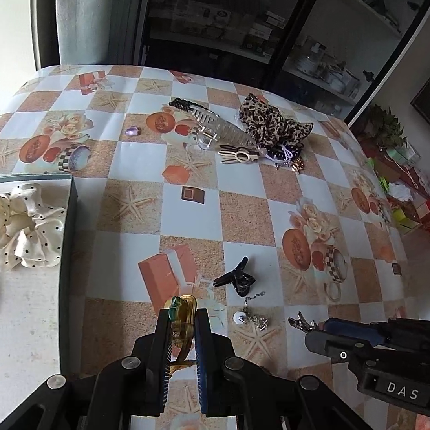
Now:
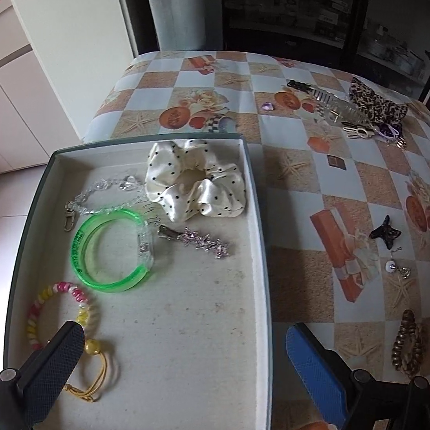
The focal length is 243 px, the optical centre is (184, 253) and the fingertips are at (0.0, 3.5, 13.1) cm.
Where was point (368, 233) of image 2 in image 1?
[214, 280]
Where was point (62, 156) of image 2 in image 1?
out of view
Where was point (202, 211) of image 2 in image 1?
[21, 262]
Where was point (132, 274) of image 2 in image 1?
out of view
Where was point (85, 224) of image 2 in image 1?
out of view
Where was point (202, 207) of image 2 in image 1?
[18, 258]
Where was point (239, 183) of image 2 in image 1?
[62, 229]
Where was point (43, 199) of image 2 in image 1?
out of view
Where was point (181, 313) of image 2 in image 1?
[4, 359]
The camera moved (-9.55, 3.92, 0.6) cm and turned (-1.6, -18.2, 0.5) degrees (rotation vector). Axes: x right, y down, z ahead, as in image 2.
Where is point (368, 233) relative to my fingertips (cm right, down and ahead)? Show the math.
Match in image 1: (214, 280)
Lens distortion: too large to triangulate
Depth ≈ 20.2 cm
Right of the camera ≈ 19.5 cm
Down from the camera ≈ -2.1 cm
From the fingertips = (right, down, depth) - fingertips = (19.5, -2.1, 20.2) - (0.0, 3.5, 13.1) = (19.5, -5.6, 7.1) cm
Is that point where the fingertips would close? no
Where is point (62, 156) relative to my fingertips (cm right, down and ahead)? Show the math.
Match in image 1: out of view, so can't triangulate
Depth ≈ 23.6 cm
Right of the camera ≈ -13.9 cm
Down from the camera ≈ -11.1 cm
From the fingertips = (right, down, depth) - fingertips = (-13.9, -11.1, 23.6) - (0.0, 3.5, 13.1) = (-13.9, -14.6, 10.5) cm
Is that point where the fingertips would close? no
